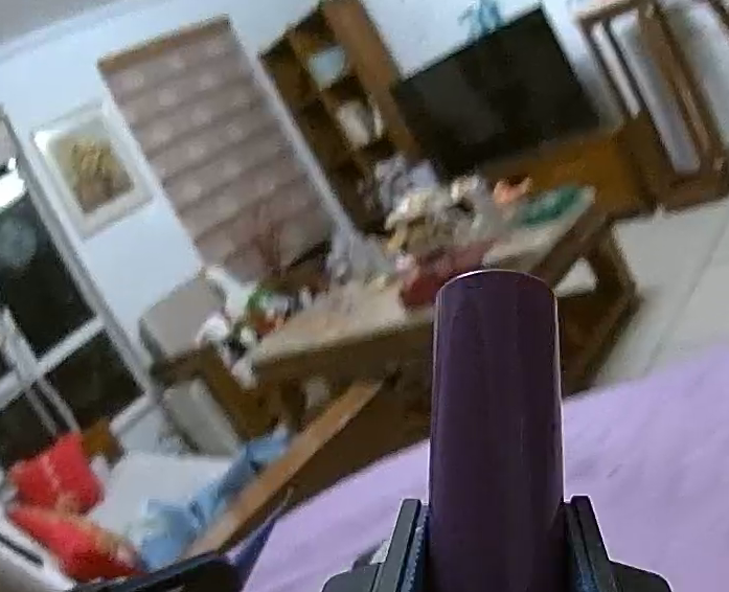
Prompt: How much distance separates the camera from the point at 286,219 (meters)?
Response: 4.56 m

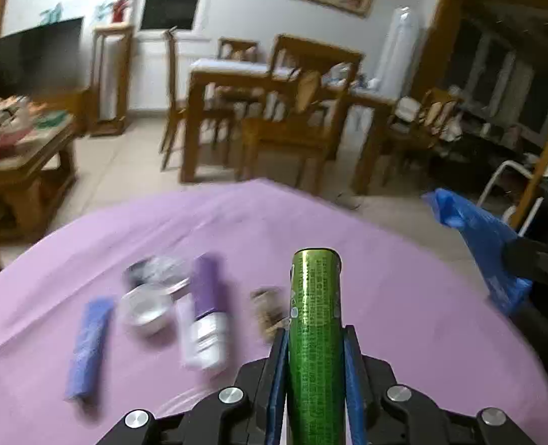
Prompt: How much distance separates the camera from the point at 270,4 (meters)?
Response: 2.91 m

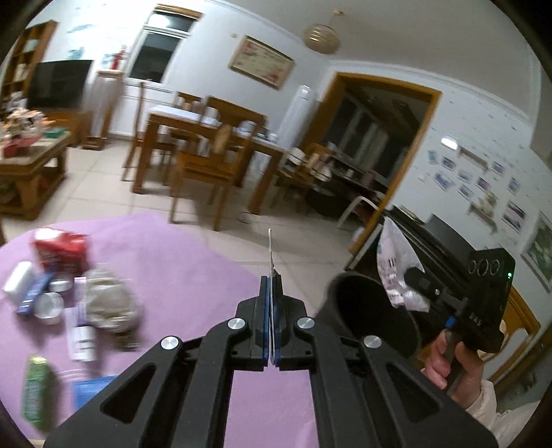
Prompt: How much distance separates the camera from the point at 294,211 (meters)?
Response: 3.11 m

